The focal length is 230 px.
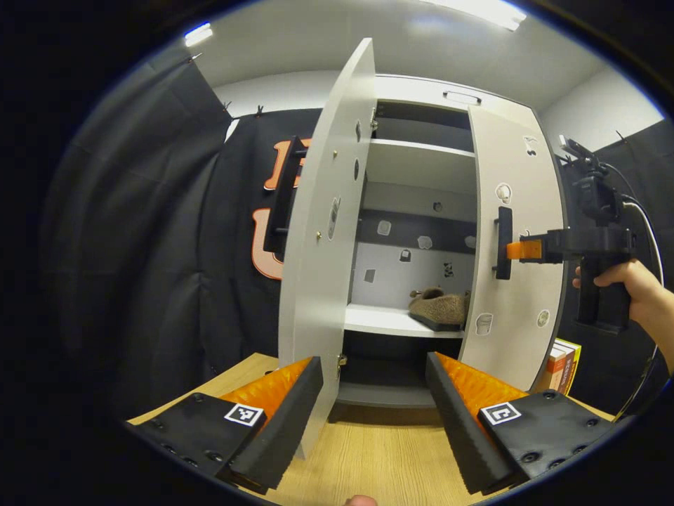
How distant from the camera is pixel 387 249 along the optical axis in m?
0.73

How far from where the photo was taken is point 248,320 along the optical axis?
0.97 meters

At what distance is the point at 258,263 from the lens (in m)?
0.93

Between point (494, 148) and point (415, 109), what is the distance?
26.2 cm

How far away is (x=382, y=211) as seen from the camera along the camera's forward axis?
28.67 inches

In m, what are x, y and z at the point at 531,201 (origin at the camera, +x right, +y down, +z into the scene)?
(0.420, -0.136, 0.347)

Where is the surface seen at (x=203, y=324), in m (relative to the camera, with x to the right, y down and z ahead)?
(-0.639, 0.364, 0.872)

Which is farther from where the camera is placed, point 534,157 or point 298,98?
point 298,98

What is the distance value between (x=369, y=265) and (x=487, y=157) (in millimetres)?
520

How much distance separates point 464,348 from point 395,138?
74.7cm

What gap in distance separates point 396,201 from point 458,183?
0.720 ft

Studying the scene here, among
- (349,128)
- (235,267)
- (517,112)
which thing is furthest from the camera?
(235,267)

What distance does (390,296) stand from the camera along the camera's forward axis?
73.5 cm

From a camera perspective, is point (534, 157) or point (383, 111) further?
point (383, 111)

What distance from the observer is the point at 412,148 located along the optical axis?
18.49 inches

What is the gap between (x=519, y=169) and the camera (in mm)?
358

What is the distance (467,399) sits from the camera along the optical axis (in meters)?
0.07
